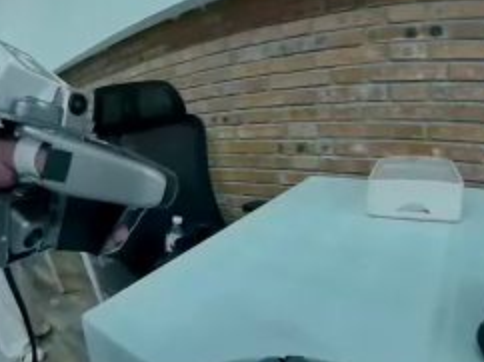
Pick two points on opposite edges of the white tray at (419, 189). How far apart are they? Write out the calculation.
True size ≈ 19.8 cm
Edges: (368, 184), (462, 191)
Size in the image = √((462 - 368)² + (191 - 184)²) = 94 px
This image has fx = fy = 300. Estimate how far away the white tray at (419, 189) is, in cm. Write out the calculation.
Distance = focal length · true size / size in the image = 300 · 19.8 / 94 = 63.2 cm
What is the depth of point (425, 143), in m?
0.862
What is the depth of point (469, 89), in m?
0.747
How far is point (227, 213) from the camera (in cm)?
136.7
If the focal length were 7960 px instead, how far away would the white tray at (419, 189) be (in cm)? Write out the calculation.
Distance = focal length · true size / size in the image = 7960 · 19.8 / 94 = 1676.7 cm
